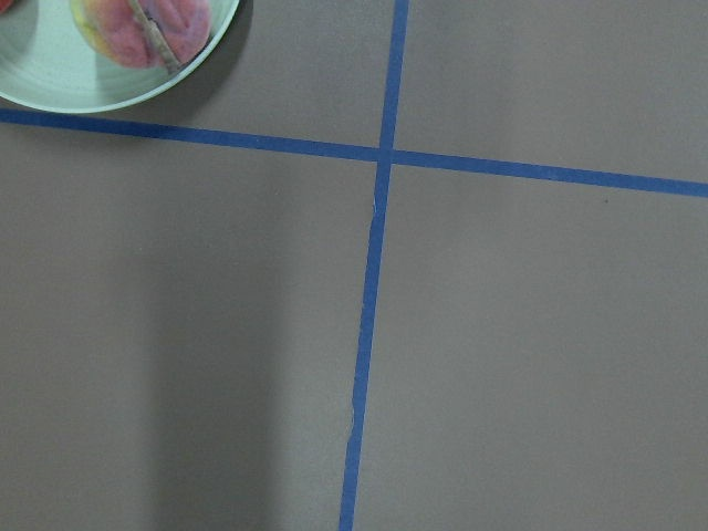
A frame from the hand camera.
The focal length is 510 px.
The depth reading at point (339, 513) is 380 mm.
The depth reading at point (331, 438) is 379 mm.
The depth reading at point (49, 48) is 358 mm.
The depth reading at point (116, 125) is 368 mm.
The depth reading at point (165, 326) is 373 mm.
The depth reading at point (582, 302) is 382 mm.
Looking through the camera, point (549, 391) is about 382 mm away.
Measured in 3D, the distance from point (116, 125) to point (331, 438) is 277 mm.
